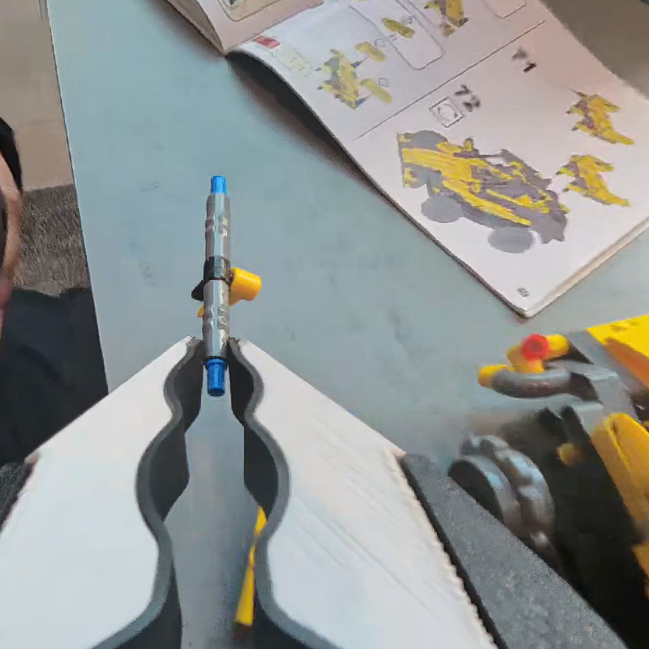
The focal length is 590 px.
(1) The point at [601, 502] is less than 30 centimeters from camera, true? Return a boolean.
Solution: true
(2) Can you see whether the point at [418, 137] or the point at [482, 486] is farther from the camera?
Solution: the point at [418, 137]
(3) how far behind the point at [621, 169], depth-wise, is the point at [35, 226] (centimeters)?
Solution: 77.0 centimeters
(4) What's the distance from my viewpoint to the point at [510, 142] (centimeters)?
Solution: 28.2 centimeters
